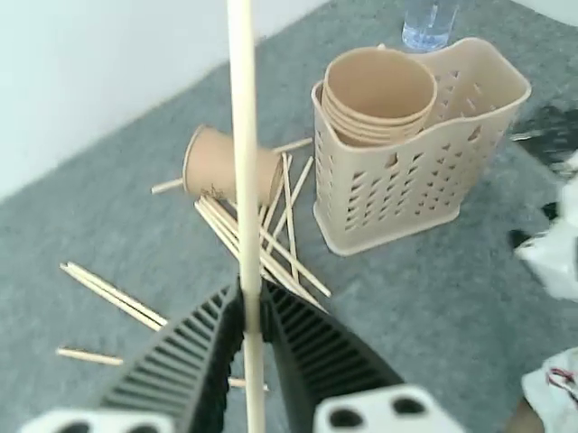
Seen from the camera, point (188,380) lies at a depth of 8 cm.
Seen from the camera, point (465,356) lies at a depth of 33 cm.
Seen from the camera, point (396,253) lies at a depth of 37 cm.
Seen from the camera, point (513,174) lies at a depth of 40 cm.
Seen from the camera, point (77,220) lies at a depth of 42 cm.
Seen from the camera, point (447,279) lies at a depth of 36 cm.
